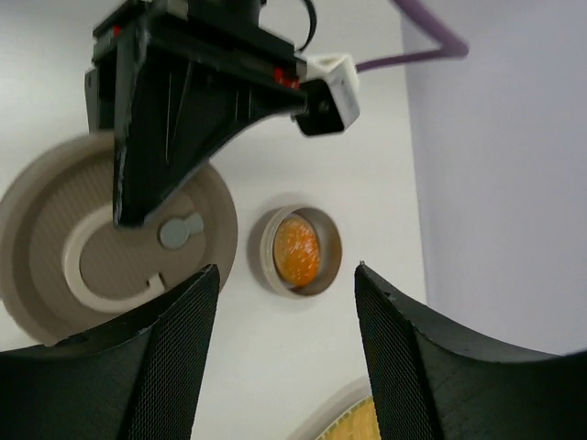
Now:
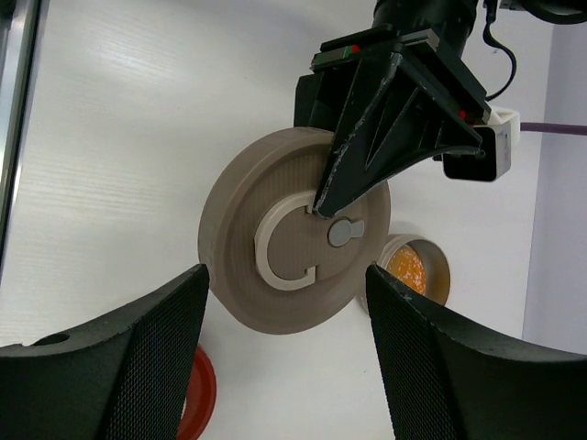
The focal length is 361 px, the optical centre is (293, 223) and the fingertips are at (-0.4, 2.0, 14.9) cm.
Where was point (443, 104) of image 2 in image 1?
[236, 70]
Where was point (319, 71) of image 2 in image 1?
[97, 65]
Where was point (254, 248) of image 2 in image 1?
[65, 279]
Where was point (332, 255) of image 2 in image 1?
[174, 258]
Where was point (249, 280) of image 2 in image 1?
[74, 311]
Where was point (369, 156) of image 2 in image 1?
[167, 148]
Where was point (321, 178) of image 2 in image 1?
[113, 188]
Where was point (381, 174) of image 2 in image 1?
[192, 163]
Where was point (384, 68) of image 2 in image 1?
[136, 51]
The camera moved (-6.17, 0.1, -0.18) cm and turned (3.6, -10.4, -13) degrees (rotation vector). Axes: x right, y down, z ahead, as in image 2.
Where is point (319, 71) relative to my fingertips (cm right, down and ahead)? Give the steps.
Match in image 1: (97, 65)
Lens distortion: small
Without the rotation = (97, 65) rotated by (-3.6, 10.4, 13) degrees = (212, 72)
Shift in x = 212 - 319 = -107 px
Pixels from centre = 212 - 293 = -81 px
Depth = (focal length × move right - pixels from centre × move ahead) / shift = (361 × (-6.17) - (-81) × (-0.18)) / (-107) = (-2227.37 - 14.58) / (-107) = -2241.95 / (-107) = 21.0 cm
Right of the camera = (x - centre x) × depth / focal length = (319 - 293) × 21.0 / 361 = 1.5 cm
Down from the camera = (y - centre y) × depth / focal length = (71 - 223) × 21.0 / 361 = -8.8 cm
Offset = (right, down, depth) - fingertips = (1.5, -8.8, 21.0) - (-0.4, 2.0, 14.9) = (1.9, -10.8, 6.1) cm
Between the fingers? no
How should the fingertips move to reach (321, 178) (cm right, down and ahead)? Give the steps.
Match in image 1: (113, 188)
Lens distortion: small
Without the rotation = (113, 188) rotated by (-3.6, 10.4, 13) degrees = (198, 183)
Shift in x = 198 - 321 = -123 px
Pixels from centre = 198 - 293 = -95 px
Depth = (focal length × move right - pixels from centre × move ahead) / shift = (361 × (-6.17) - (-95) × (-0.18)) / (-123) = (-2227.37 - 17.1) / (-123) = -2244.47 / (-123) = 18.2 cm
Right of the camera = (x - centre x) × depth / focal length = (321 - 293) × 18.2 / 361 = 1.4 cm
Down from the camera = (y - centre y) × depth / focal length = (178 - 223) × 18.2 / 361 = -2.3 cm
Offset = (right, down, depth) - fingertips = (1.4, -2.3, 18.2) - (-0.4, 2.0, 14.9) = (1.8, -4.3, 3.3) cm
Between the fingers? no
